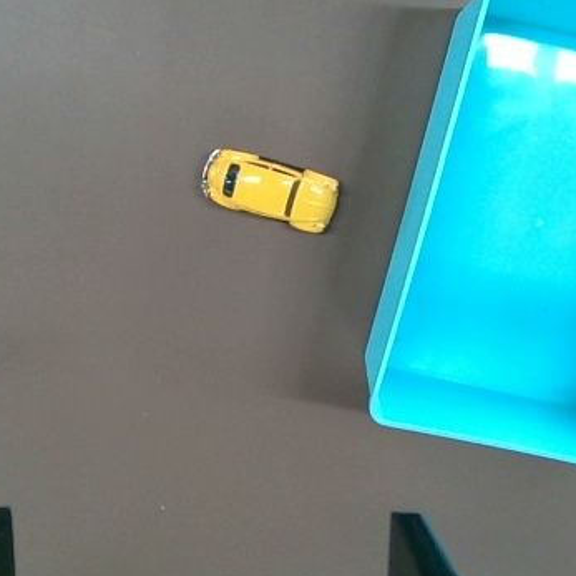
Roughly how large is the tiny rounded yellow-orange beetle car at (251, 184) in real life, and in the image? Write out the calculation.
Real size ≈ 11.1 cm
Edges: (203, 170), (335, 209)
Size in pixels = √((335 − 203)² + (209 − 170)²) = 138 px
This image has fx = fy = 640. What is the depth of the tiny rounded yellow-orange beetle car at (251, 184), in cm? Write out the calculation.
Depth = focal length × real size ÷ size in pixels = 640 × 11.1 ÷ 138 = 51.5 cm
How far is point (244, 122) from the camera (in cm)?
52.0
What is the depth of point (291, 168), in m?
0.52
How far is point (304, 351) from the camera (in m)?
0.57
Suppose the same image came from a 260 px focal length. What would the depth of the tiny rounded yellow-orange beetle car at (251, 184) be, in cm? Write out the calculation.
Depth = focal length × real size ÷ size in pixels = 260 × 11.1 ÷ 138 = 20.9 cm
